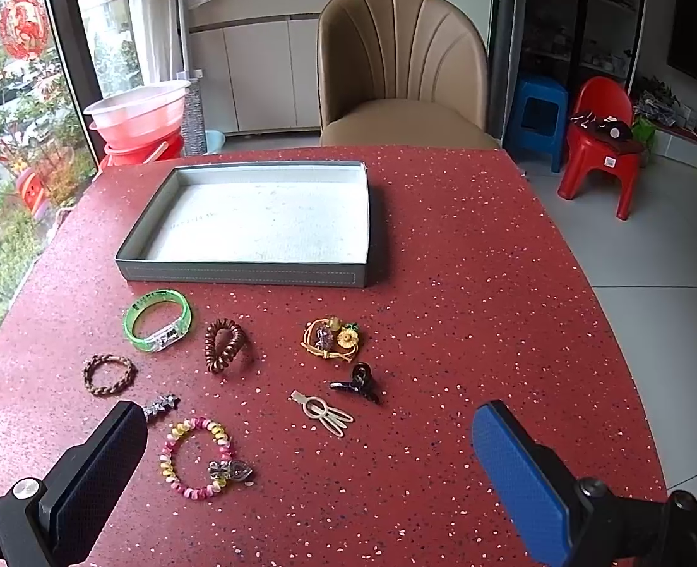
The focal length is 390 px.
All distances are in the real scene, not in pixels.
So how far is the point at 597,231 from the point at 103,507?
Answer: 181.8 cm
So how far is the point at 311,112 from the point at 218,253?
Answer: 152.3 cm
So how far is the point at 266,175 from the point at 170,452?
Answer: 40.6 cm
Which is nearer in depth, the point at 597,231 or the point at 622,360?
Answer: The point at 622,360
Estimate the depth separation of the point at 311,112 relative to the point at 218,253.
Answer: 130.3 cm
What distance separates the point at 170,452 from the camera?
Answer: 27.7 cm
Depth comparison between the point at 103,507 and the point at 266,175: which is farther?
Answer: The point at 266,175
